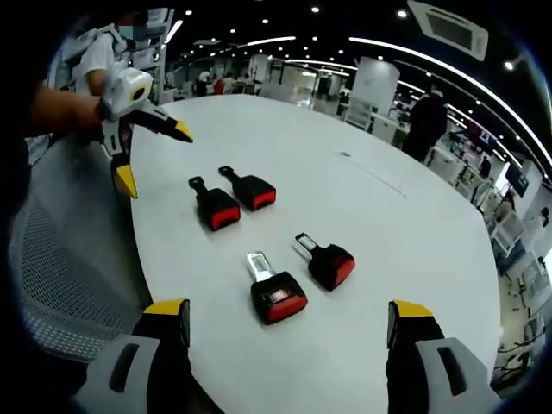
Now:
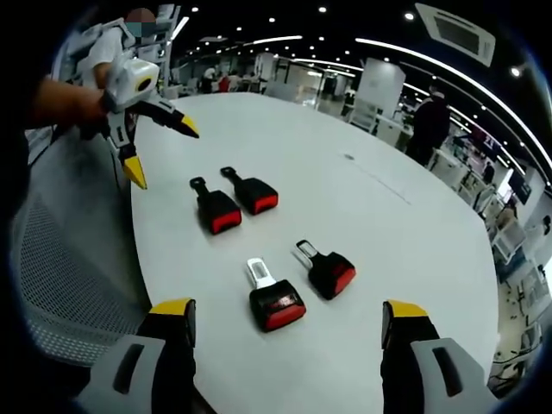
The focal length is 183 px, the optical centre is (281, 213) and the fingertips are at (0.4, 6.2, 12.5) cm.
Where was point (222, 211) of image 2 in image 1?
[221, 208]
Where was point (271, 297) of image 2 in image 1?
[272, 289]
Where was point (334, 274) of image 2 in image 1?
[333, 266]
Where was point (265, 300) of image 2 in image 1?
[266, 292]
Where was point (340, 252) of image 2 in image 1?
[338, 244]
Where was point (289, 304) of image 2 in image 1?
[290, 296]
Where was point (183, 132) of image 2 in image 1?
[177, 138]
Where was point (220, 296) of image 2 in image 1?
[220, 290]
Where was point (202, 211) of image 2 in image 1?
[201, 209]
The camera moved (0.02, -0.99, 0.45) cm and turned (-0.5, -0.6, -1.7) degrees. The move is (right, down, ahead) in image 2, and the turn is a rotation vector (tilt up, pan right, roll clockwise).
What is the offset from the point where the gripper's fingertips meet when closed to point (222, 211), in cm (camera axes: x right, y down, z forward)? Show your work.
Match in image 1: (221, 208)
Lens distortion: small
Without the rotation = (221, 208) rotated by (0.5, 0.6, 1.7) degrees = (223, 205)
Shift in y = 205 - 211 = -6 px, too small to triangulate
Depth ≈ 24.4 cm
Right of the camera ≈ -8.1 cm
Down from the camera ≈ -0.3 cm
From the fingertips = (right, down, depth) - fingertips = (-8.1, -0.3, 24.4) - (0.4, 6.2, 12.5) = (-8.5, -6.5, 11.9) cm
Between the fingers? no
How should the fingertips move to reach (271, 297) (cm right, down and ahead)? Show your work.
Match in image 1: (272, 289)
Lens distortion: too large to triangulate
Depth ≈ 17.7 cm
Right of the camera ≈ -1.0 cm
Down from the camera ≈ 8.8 cm
From the fingertips = (right, down, depth) - fingertips = (-1.0, 8.8, 17.7) - (0.4, 6.2, 12.5) = (-1.4, 2.6, 5.2) cm
Between the fingers? no
